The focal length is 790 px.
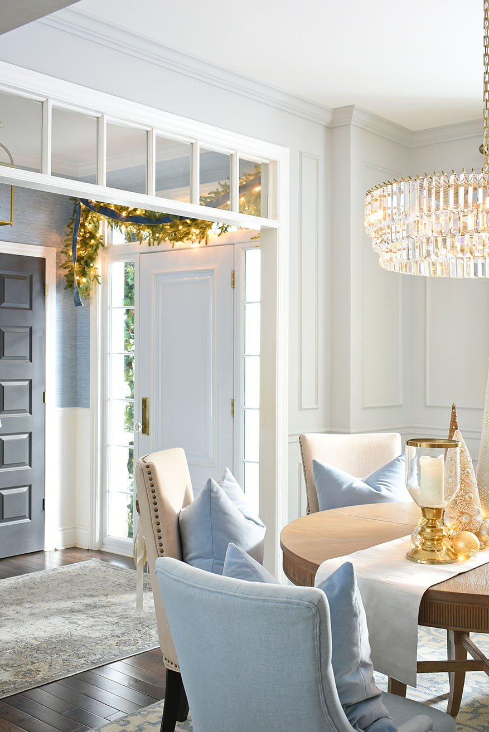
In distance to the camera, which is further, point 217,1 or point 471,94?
point 471,94

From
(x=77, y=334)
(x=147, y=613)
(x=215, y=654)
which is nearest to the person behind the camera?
(x=215, y=654)

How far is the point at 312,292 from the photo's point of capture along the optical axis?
470 centimetres

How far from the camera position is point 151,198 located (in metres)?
3.71

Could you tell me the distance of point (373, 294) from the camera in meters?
4.96

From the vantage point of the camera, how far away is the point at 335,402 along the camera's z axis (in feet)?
15.8

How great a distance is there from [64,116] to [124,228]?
2059mm

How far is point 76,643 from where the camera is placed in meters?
3.85

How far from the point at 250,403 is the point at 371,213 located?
212cm

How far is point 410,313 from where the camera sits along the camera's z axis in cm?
525

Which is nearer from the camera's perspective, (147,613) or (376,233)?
(376,233)

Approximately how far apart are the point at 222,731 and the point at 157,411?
12.9 feet

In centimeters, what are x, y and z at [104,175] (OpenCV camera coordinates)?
(-61, -84, 352)

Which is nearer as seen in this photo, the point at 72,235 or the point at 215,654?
the point at 215,654

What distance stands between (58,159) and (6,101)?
0.97 ft

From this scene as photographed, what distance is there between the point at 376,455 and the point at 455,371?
131 centimetres

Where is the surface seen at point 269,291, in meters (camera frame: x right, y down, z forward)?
(0.14, -0.42, 4.48)

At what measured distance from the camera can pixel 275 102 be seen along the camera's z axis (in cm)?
444

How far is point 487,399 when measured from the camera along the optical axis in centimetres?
258

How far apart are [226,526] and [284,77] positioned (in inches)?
106

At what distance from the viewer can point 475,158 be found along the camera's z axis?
489 cm

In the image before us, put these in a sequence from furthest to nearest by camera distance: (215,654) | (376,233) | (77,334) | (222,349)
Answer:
(77,334) > (222,349) > (376,233) > (215,654)

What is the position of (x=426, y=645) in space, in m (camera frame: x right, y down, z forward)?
(0.87, 1.34, 3.70)
